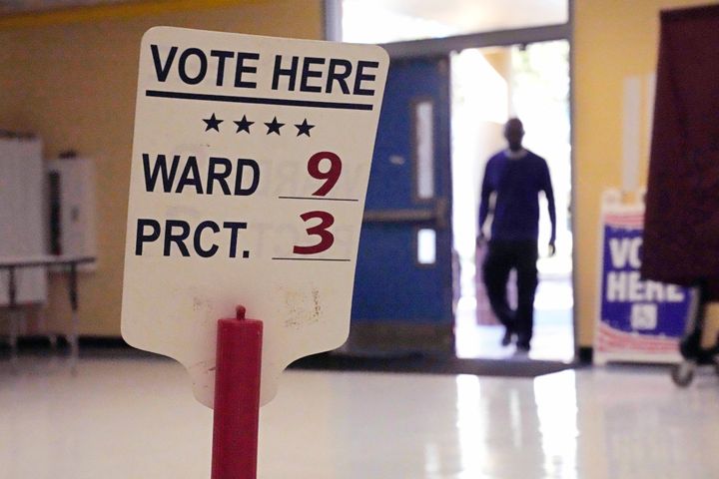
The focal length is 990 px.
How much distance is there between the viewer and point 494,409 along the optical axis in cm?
453

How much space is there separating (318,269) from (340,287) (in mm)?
49

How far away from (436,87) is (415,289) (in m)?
1.34

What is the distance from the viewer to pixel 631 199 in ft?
19.4

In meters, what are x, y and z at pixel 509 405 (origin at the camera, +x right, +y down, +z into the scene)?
(0.70, 0.78, 4.64)

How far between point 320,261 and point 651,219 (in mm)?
3863

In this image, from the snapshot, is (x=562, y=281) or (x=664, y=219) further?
(x=562, y=281)

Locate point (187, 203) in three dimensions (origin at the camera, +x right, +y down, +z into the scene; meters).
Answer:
(-0.26, -0.05, 1.47)

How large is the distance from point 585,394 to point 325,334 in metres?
3.56

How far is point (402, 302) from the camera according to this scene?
6.62m

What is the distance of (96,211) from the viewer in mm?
7355

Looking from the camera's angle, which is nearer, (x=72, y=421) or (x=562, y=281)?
(x=72, y=421)

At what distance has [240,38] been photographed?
1458 millimetres

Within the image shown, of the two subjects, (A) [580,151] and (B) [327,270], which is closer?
(B) [327,270]

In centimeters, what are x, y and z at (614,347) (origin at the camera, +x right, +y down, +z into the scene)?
(150, 64, 584)

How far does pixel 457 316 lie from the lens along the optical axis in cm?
1000

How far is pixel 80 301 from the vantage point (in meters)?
7.47

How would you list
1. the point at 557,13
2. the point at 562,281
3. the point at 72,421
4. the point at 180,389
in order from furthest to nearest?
the point at 562,281 → the point at 557,13 → the point at 180,389 → the point at 72,421

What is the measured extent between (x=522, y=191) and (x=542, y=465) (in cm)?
357

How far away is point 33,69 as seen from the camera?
7.62m

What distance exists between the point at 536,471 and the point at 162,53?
89.7 inches

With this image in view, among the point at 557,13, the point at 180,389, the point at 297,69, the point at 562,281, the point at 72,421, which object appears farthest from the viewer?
the point at 562,281

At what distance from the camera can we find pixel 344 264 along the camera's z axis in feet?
5.10
